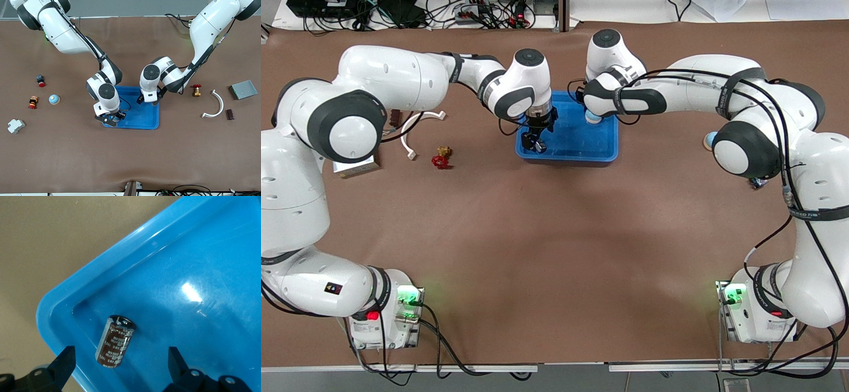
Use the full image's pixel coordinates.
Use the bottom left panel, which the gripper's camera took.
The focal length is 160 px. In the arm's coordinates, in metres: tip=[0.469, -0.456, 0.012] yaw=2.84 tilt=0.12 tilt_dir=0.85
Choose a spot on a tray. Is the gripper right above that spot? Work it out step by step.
Tray: at (122, 257)
Spot straight below the gripper: (121, 355)
Offset right in the image ≈ 0.006 m
Offset up in the image ≈ 0.098 m
Image right, in the arm's axes = (cos(yaw), sin(yaw)) = (cos(2.84), sin(2.84)) = (-0.955, 0.297)
Image up, in the arm's axes = (-sin(yaw), cos(yaw)) = (-0.297, -0.955)
Move = offset right × image right + offset up × image up = 0.006 × (-0.955, 0.297) + 0.098 × (-0.297, -0.955) = (-0.035, -0.092) m
Goal = tip + move = (0.469, -0.456) + (-0.035, -0.092) = (0.434, -0.548) m
Length of the move = √((-0.035)² + (-0.092)²) = 0.098 m
Lined up (within 0.02 m)? 0.098 ≥ 0.02, so no
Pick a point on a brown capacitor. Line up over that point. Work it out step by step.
Brown capacitor: at (115, 341)
Spot straight below the gripper: (121, 355)
Offset right in the image ≈ -0.003 m
Offset up in the image ≈ 0.021 m
Image right, in the arm's axes = (cos(yaw), sin(yaw)) = (cos(2.84), sin(2.84)) = (-0.955, 0.297)
Image up, in the arm's axes = (-sin(yaw), cos(yaw)) = (-0.297, -0.955)
Move = offset right × image right + offset up × image up = -0.003 × (-0.955, 0.297) + 0.021 × (-0.297, -0.955) = (-0.003, -0.021) m
Goal = tip + move = (0.469, -0.456) + (-0.003, -0.021) = (0.466, -0.477) m
Length of the move = √((-0.003)² + (-0.021)²) = 0.021 m
Lined up to begin with (within 0.02 m)? 0.021 ≥ 0.02, so no
